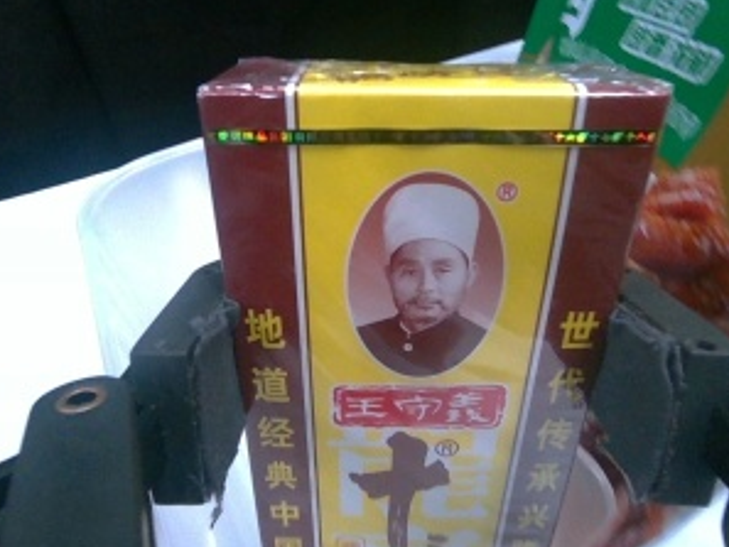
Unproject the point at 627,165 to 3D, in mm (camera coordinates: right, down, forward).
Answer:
(34, -14, 68)

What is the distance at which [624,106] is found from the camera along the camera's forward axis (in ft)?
0.212

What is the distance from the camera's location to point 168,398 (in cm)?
6.8

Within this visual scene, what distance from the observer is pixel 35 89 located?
96.2 centimetres

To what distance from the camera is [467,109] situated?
6.5 centimetres

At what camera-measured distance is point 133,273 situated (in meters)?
0.157

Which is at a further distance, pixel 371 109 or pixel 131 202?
pixel 131 202

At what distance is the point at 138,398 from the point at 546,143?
0.200ft

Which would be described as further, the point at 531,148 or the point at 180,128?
the point at 180,128

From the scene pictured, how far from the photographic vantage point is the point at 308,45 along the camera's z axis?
1178 millimetres

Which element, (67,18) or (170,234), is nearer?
(170,234)

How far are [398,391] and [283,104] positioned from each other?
1.80 inches

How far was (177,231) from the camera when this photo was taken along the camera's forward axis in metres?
0.177

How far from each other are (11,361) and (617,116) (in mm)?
251

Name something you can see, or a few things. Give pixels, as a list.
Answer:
- maroon-and-yellow box (433, 290)

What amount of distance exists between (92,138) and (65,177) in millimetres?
100

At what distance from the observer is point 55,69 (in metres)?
0.962

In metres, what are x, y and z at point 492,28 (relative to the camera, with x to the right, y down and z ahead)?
(0.341, -0.656, 1.410)
